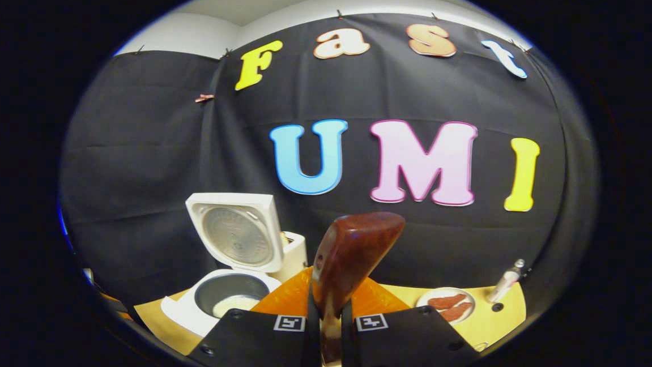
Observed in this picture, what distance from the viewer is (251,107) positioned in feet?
2.433

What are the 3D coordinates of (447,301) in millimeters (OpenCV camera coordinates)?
(374, 406, 340)

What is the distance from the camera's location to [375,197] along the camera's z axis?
0.584 metres

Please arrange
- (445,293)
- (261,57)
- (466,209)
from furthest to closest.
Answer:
(261,57) > (466,209) > (445,293)

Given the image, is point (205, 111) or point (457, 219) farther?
point (205, 111)

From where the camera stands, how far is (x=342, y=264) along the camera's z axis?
69 millimetres

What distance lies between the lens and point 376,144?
56.3 centimetres

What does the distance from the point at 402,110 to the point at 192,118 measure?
3.814 feet

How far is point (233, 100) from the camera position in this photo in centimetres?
77.6

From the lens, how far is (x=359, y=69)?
54.5 centimetres

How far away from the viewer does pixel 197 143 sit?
90.5 centimetres

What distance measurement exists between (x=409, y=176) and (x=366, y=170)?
143 millimetres

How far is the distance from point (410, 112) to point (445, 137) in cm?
14.5

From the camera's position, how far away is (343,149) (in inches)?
23.79

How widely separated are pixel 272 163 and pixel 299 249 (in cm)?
41.5

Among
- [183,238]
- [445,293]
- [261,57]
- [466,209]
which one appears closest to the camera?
[445,293]

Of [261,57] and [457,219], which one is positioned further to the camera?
[261,57]

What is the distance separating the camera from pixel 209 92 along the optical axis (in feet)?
2.700

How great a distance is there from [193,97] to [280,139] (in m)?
0.796

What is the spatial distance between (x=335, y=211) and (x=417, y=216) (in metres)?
0.290

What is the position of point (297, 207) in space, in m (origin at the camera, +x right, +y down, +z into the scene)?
(-0.115, 0.108, 0.724)

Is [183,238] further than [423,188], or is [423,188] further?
[183,238]

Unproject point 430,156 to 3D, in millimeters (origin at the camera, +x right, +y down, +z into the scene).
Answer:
(328, -98, 499)
